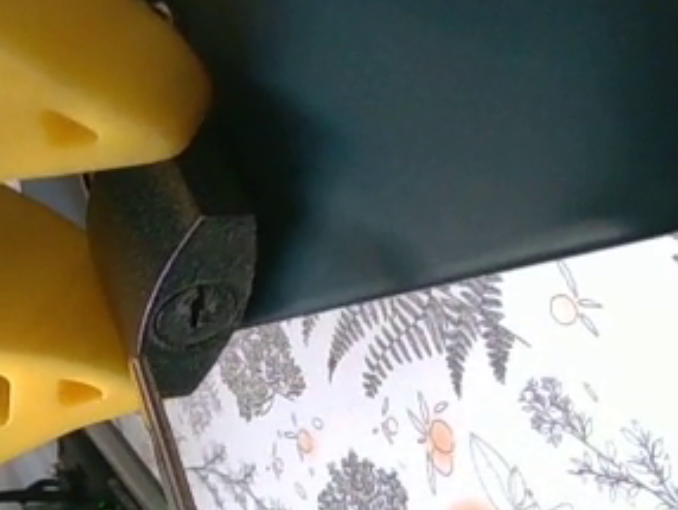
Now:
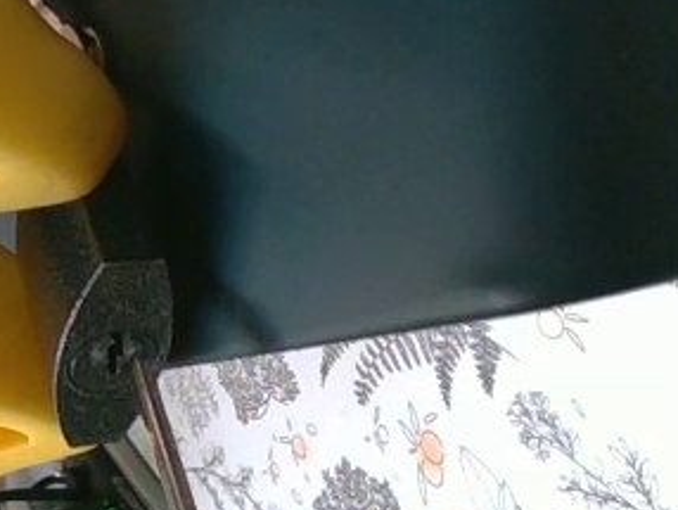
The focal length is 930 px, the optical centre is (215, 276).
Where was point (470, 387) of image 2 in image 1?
[482, 375]
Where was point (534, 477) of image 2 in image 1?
[546, 462]
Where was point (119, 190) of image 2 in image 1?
[200, 141]
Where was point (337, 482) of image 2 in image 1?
[344, 475]
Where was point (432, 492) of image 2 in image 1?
[441, 480]
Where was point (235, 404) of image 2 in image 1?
[239, 401]
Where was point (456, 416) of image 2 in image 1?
[466, 404]
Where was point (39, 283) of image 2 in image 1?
[121, 242]
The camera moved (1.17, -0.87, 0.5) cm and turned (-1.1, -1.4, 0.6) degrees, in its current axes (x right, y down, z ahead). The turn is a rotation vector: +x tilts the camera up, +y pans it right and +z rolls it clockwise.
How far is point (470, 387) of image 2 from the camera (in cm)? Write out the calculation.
In image 1: (482, 375)
Lens distortion: small
With the camera's turn undone = (482, 375) rotated by (1.1, 1.4, -0.6) degrees = (507, 355)
Disparity in x = 507 − 470 = 37 px
Pixels from centre = 507 − 215 = 292 px
Depth = (focal length × move right − pixels from centre × move ahead) ÷ disparity = (930 × 1.17 − 292 × 0.5) ÷ 37 = (1088.1 − 146) ÷ 37 = 942.1 ÷ 37 = 25.5 cm
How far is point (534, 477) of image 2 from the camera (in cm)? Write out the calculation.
In image 1: (546, 462)
Lens distortion: small
With the camera's turn undone = (546, 462) rotated by (1.1, 1.4, -0.6) degrees = (572, 441)
Disparity in x = 572 − 534 = 38 px
Pixels from centre = 572 − 215 = 357 px
Depth = (focal length × move right − pixels from centre × move ahead) ÷ disparity = (930 × 1.17 − 357 × 0.5) ÷ 38 = (1088.1 − 178.5) ÷ 38 = 909.6 ÷ 38 = 23.9 cm
